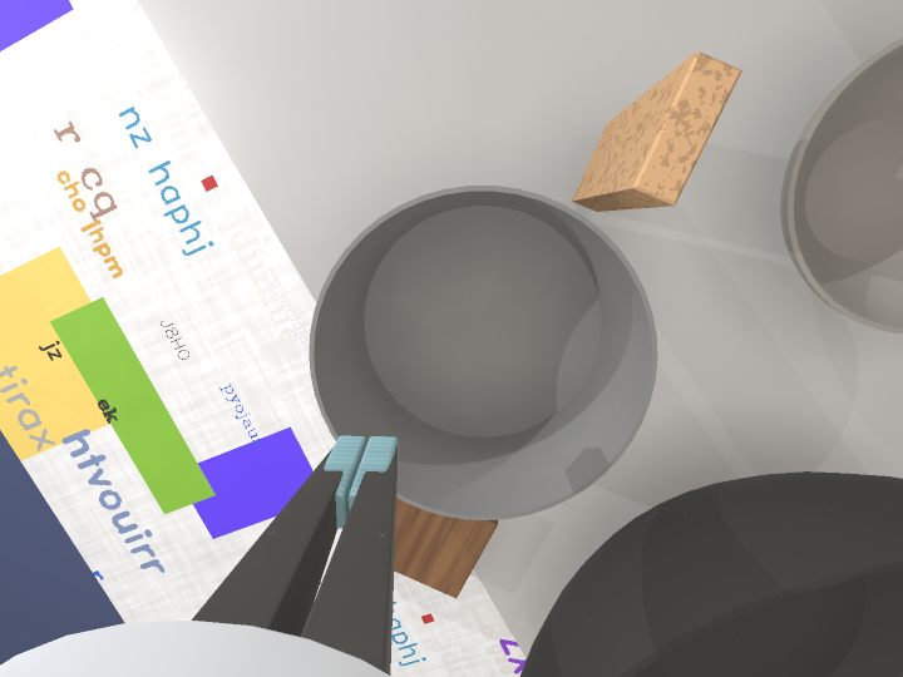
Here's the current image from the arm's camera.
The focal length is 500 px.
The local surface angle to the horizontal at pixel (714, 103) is 1°.
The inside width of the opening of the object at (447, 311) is 11.7 cm.
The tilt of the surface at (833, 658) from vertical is 90°.
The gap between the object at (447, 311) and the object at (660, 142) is 1.0 cm.
